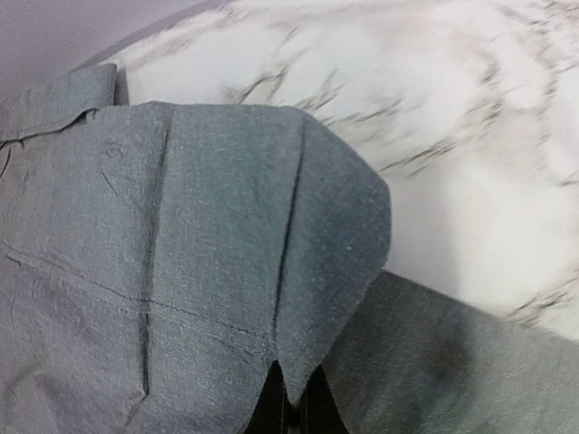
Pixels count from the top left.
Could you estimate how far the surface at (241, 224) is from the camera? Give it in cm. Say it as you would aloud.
Thirteen centimetres

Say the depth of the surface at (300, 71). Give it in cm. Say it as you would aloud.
Fourteen centimetres

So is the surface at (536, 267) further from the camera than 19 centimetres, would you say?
No

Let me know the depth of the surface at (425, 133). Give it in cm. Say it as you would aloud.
Twelve centimetres

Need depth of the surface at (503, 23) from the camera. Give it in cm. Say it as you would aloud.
Eleven centimetres

